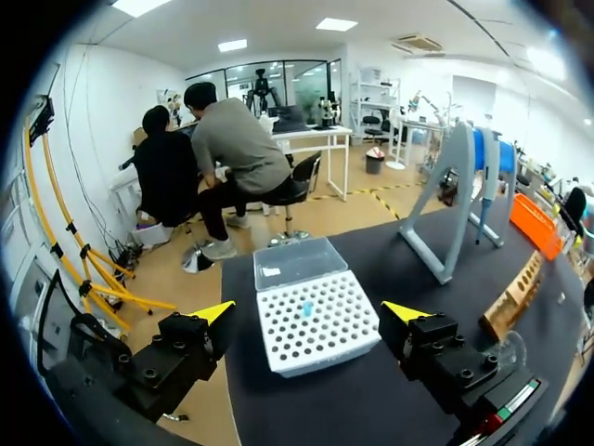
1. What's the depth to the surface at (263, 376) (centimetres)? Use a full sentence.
Along the camera's viewing axis, the surface at (263, 376) is 20.4 centimetres out.
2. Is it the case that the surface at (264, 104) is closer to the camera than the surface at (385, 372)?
No
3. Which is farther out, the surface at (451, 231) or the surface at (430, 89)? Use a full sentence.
Between the surface at (451, 231) and the surface at (430, 89), the one lying at greater depth is the surface at (430, 89).
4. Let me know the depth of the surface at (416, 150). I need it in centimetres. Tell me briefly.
The scene depth at the surface at (416, 150) is 376.1 centimetres.
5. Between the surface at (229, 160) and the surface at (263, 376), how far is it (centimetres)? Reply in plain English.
Straight-line distance, the surface at (263, 376) to the surface at (229, 160): 103.8 centimetres.
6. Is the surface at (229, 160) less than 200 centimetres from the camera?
Yes
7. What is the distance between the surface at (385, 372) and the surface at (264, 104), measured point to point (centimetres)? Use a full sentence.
The distance separating the surface at (385, 372) and the surface at (264, 104) is roughly 302.6 centimetres.
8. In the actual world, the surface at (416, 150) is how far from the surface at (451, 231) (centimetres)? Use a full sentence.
The straight-line distance between the surface at (416, 150) and the surface at (451, 231) is 440.7 centimetres.
